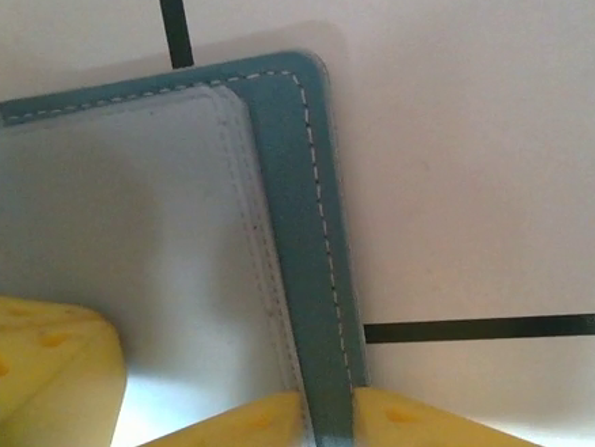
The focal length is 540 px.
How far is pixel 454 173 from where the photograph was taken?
8.5 centimetres

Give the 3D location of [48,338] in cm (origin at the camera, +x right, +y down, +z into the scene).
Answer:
(-4.0, 1.9, 8.7)

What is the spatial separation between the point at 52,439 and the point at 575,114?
0.089 meters

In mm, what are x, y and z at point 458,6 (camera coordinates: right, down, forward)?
(24, -32, 78)

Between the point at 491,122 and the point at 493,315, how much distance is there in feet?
0.108

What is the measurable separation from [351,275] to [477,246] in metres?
0.022

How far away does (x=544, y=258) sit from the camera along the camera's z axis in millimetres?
86

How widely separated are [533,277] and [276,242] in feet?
0.141

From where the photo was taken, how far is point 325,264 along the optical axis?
90 millimetres

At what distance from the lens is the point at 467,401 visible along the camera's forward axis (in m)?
0.096

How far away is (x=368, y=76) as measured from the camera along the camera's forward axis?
84mm

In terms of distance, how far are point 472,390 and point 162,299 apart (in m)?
0.059

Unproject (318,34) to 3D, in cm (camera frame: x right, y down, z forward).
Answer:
(0.3, -3.0, 8.4)

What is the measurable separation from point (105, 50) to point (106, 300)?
1.78 inches

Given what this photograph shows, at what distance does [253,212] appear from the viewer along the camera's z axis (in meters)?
0.090

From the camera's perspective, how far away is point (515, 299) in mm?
89

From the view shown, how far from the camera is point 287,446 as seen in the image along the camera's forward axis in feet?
0.239

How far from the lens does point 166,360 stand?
0.103 m
